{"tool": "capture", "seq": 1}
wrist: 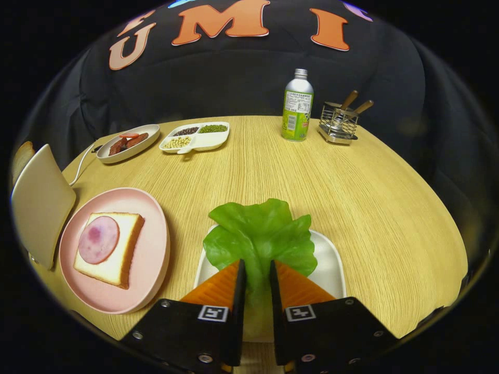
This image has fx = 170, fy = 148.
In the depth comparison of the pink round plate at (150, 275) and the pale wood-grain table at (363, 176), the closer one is the pink round plate.
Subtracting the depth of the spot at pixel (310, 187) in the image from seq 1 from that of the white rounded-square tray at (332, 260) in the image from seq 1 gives -10.8 centimeters.
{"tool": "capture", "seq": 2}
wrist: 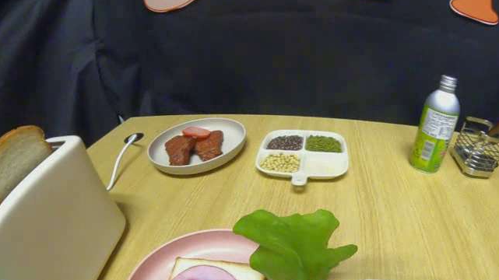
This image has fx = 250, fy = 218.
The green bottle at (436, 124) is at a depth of 33.5 centimeters.
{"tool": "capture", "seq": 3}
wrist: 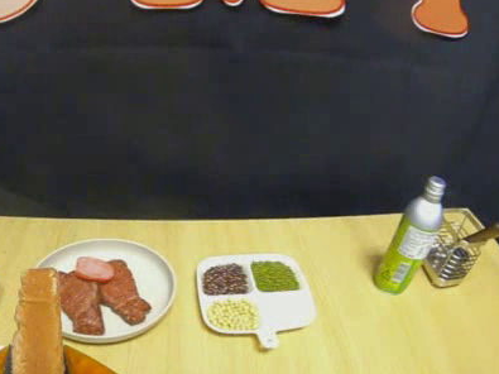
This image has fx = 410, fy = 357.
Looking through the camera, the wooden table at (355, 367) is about 47.4 centimeters away.
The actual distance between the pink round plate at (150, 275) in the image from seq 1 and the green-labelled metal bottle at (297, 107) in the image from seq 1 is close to 40.7 centimeters.
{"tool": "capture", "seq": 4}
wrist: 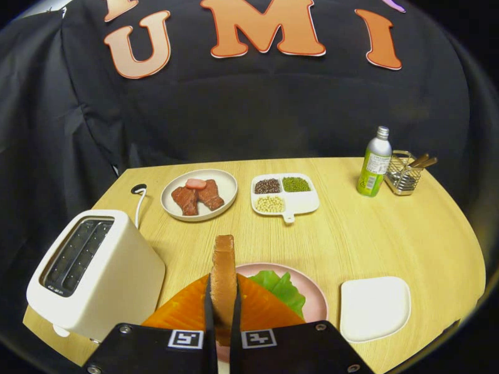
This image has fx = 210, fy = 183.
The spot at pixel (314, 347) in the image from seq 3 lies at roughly 50.0 centimeters from the camera.
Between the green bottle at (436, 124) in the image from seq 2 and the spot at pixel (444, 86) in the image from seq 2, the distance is 7.7 centimeters.
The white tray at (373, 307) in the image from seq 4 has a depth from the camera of 22.4 centimeters.
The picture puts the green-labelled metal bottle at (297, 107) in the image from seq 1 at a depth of 31.8 centimeters.
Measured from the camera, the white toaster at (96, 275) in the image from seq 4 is 14.9 centimeters away.
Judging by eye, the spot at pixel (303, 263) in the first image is 13.5 centimeters from the camera.
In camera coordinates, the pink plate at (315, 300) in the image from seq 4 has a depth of 24.9 centimeters.
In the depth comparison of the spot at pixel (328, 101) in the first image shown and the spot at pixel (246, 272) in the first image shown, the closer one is the spot at pixel (246, 272) in the first image shown.
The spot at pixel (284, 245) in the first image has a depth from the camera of 15.1 centimeters.
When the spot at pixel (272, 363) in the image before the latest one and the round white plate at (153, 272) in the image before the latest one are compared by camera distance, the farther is the round white plate at (153, 272) in the image before the latest one.
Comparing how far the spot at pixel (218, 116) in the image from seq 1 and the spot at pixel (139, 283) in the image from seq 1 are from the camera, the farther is the spot at pixel (218, 116) in the image from seq 1.
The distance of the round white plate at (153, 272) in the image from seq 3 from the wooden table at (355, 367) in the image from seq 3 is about 32.5 centimeters.
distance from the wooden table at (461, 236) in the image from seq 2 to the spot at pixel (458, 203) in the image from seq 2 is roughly 8.4 centimeters
